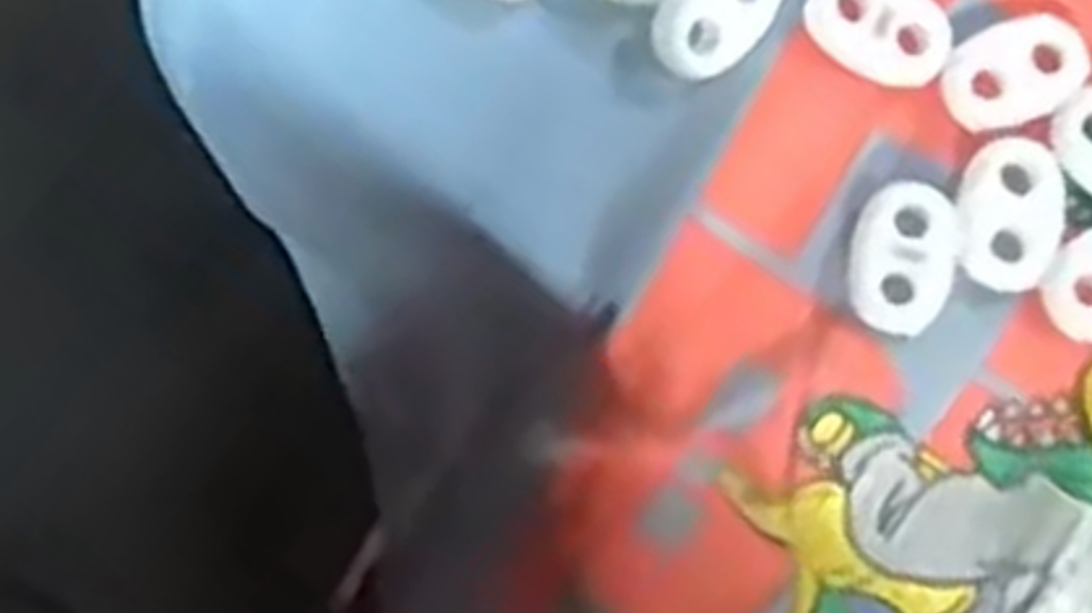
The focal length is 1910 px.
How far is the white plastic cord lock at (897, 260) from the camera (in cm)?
27.6
